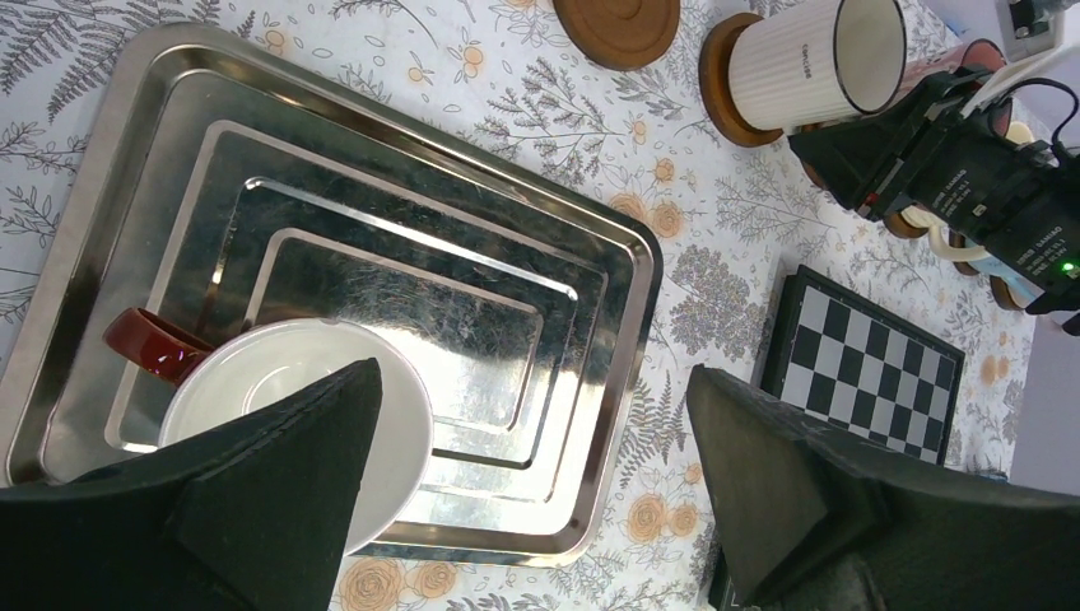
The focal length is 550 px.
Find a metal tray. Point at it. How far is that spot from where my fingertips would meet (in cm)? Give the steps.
Where the fingertips would meet: pixel (534, 380), depth ≈ 14.9 cm
Metal tray: pixel (275, 203), depth ≈ 30.1 cm
Ahead = object depth - fingertip depth = 30.1 - 14.9 = 15.2 cm
Right of the fingertips ≈ -14.6 cm
Down from the fingertips ≈ -7.9 cm
Distance = √(ahead² + right² + down²) = √(15.2² + (-14.6)² + (-7.9)²) = 22.5 cm
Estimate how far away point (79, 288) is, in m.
0.26
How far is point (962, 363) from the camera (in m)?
0.63
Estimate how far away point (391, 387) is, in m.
0.26
